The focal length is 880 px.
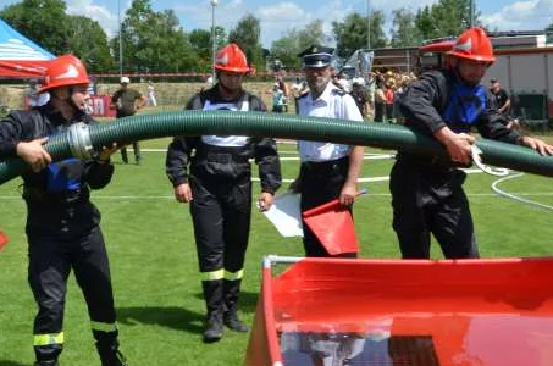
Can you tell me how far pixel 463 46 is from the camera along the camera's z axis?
4.91 meters

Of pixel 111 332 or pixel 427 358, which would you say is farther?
pixel 111 332

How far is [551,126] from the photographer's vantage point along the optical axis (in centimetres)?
2932

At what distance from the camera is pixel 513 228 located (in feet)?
35.0

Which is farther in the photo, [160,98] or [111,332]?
[160,98]

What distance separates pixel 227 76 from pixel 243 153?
0.55m

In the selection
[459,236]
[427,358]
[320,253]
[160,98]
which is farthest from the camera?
[160,98]

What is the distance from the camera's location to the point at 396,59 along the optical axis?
46.5m

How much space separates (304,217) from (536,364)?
1.89 meters

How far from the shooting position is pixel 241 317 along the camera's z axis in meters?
6.74

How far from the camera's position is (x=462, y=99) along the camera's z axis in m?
5.04

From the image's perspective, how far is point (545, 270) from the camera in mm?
4707

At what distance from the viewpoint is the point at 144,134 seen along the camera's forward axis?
169 inches

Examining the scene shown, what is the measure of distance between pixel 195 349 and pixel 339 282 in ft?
5.42

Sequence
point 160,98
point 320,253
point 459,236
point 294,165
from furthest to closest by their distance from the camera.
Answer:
point 160,98 → point 294,165 → point 320,253 → point 459,236

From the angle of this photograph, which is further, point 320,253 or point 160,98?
point 160,98

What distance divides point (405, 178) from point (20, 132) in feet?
7.23

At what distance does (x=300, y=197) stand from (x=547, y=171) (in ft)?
7.48

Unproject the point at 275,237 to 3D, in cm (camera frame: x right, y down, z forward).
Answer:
(-2, 65, 1049)

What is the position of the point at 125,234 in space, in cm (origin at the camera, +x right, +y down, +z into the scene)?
(-181, 62, 1048)

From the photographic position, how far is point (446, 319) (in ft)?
15.4

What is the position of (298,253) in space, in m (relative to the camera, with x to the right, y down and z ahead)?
(0.23, 0.75, 9.37)

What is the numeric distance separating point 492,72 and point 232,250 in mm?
28700
